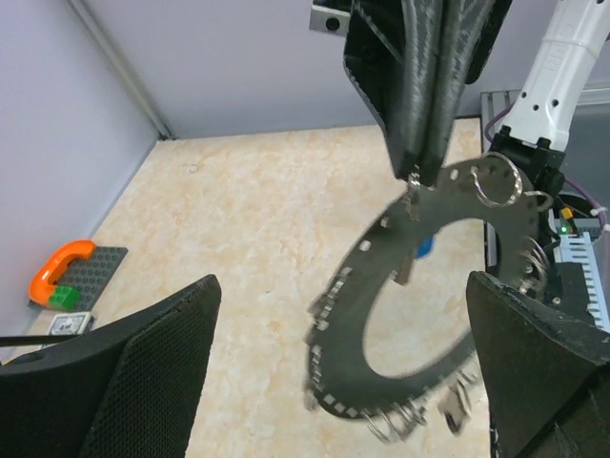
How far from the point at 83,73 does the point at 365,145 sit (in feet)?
1.844

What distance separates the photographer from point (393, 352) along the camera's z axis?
0.493m

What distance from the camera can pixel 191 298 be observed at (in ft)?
0.405

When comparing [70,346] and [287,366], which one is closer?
[70,346]

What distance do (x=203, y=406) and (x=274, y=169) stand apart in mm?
431

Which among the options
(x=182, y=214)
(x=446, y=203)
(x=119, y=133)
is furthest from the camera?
(x=119, y=133)

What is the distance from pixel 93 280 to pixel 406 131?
0.724m

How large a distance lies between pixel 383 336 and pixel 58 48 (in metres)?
0.765

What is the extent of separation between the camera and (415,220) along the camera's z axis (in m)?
0.143

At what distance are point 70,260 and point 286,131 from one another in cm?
48.8

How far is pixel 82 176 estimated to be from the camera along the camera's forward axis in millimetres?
834

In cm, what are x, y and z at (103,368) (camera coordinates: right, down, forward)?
(-3.9, 2.7, 8.4)

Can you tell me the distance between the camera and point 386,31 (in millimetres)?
146

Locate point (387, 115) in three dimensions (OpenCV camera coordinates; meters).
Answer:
(0.030, -0.041, 0.147)

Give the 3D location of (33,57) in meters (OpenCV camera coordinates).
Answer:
(-0.461, -0.293, 0.746)

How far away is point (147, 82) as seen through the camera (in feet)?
3.027

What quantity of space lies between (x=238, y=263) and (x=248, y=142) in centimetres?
31.4

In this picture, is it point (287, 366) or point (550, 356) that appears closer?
point (550, 356)

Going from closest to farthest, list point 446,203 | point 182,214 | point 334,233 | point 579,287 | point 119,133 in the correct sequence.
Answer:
1. point 446,203
2. point 579,287
3. point 334,233
4. point 182,214
5. point 119,133

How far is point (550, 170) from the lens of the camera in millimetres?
434

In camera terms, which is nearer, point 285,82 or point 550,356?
point 550,356

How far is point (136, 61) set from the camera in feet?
2.900

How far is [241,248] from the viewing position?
26.76 inches
